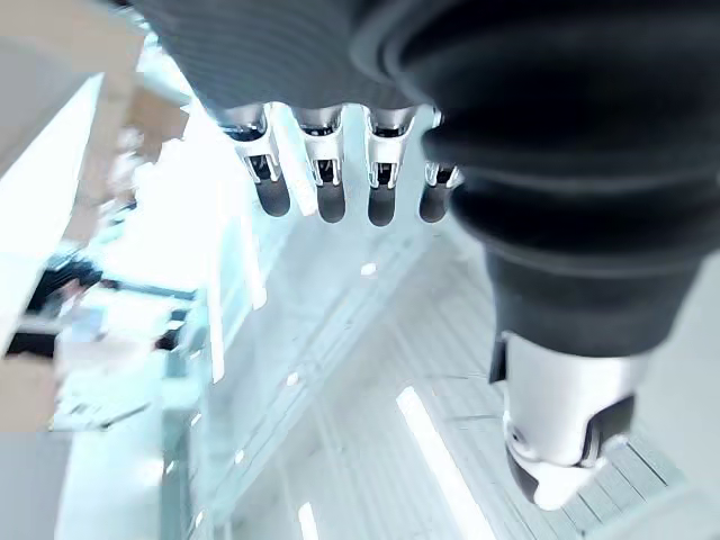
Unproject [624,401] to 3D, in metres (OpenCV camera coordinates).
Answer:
(0.107, 0.051, 0.143)

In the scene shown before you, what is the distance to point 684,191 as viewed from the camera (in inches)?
1.99

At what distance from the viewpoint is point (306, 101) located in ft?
0.237

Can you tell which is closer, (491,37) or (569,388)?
(491,37)

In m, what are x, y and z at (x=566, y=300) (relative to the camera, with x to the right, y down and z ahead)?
(0.043, 0.005, 0.074)

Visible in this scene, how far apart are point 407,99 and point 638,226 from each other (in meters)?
0.053

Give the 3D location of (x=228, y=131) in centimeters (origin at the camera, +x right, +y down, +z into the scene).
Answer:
(-4.4, -4.6, 10.6)

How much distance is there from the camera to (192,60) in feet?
0.198

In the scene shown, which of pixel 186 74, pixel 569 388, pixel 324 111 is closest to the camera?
pixel 186 74

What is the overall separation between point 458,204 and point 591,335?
0.139 feet

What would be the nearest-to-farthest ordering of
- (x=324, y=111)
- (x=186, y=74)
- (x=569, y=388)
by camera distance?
(x=186, y=74)
(x=324, y=111)
(x=569, y=388)

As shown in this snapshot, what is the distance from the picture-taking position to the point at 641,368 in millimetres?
121

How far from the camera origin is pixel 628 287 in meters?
0.067

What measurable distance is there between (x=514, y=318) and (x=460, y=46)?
8.0cm

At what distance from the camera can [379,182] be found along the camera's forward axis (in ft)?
0.520

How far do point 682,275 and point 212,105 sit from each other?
105 millimetres

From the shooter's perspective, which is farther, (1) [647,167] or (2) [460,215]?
(2) [460,215]

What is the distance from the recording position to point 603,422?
0.150m

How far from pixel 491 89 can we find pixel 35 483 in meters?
1.402

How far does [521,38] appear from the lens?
0.138 feet

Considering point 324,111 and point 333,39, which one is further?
point 324,111

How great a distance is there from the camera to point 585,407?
13.6 centimetres
